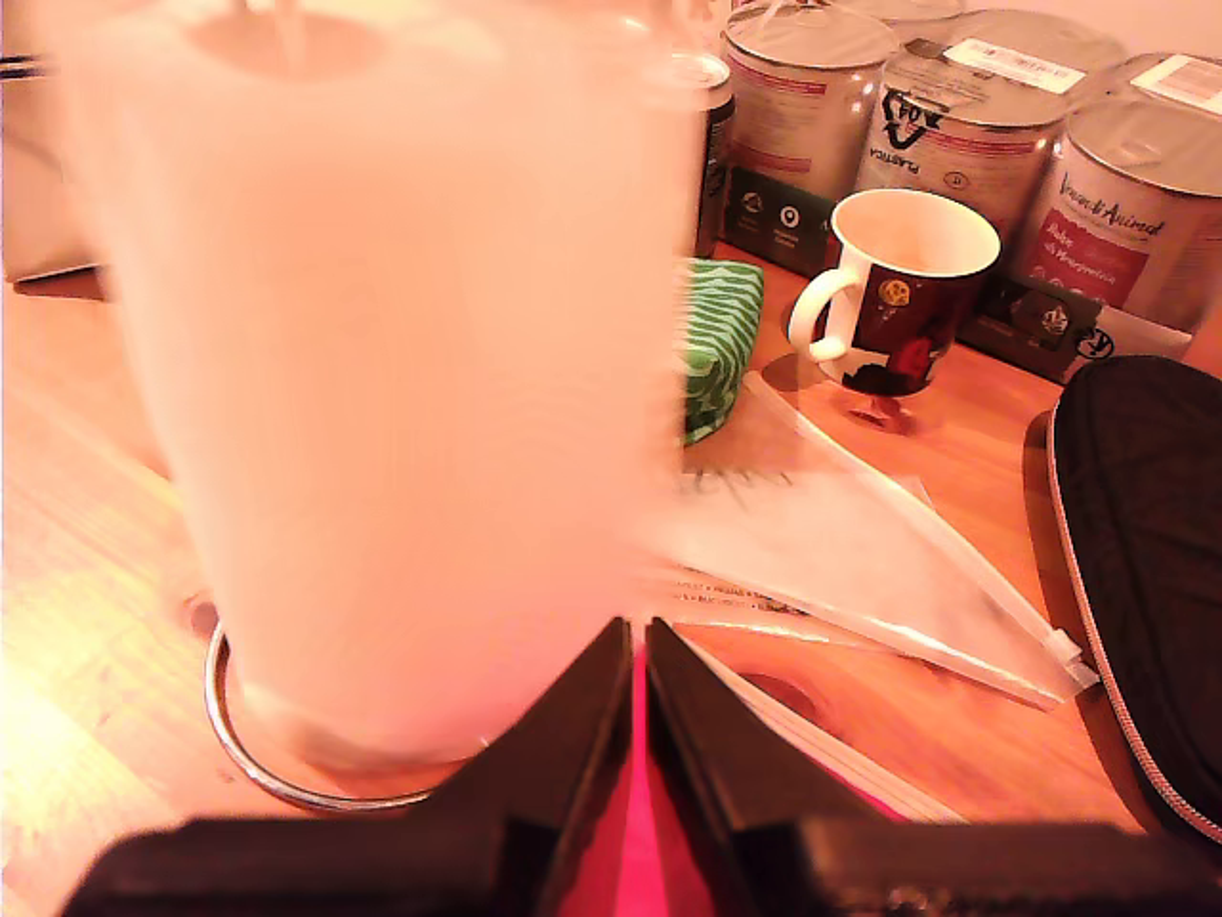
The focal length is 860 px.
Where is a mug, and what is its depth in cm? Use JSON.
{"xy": [875, 319], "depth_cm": 42.6}
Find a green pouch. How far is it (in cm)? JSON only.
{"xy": [722, 297], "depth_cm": 45.6}
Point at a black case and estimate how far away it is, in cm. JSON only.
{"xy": [1135, 430], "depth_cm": 38.2}
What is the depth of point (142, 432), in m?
0.406
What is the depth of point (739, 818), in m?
0.076
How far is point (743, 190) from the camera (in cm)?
52.9
